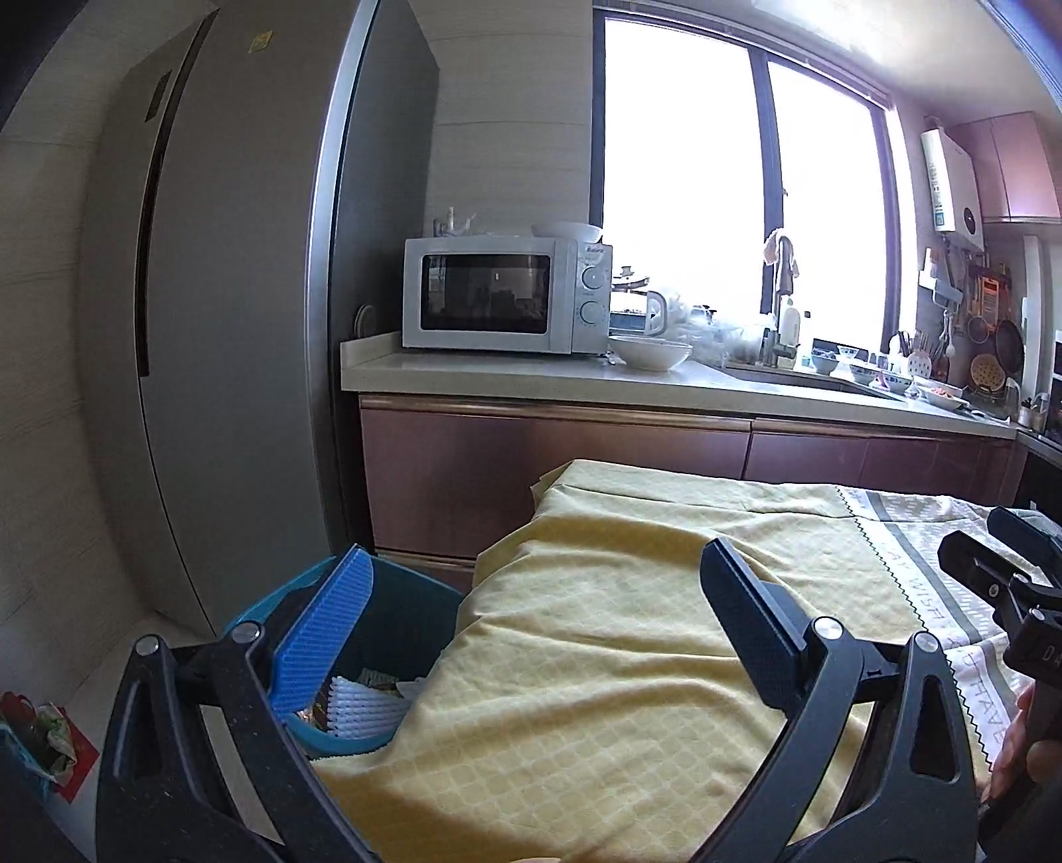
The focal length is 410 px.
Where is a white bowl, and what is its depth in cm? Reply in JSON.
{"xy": [650, 354], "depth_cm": 80.2}
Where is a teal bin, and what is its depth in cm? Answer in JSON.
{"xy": [407, 621], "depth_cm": 36.5}
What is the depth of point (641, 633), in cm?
23.7
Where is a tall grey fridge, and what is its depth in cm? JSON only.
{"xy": [256, 202], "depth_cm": 49.3}
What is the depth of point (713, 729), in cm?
16.0
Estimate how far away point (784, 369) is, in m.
1.137
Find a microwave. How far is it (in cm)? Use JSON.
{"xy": [536, 295], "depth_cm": 81.6}
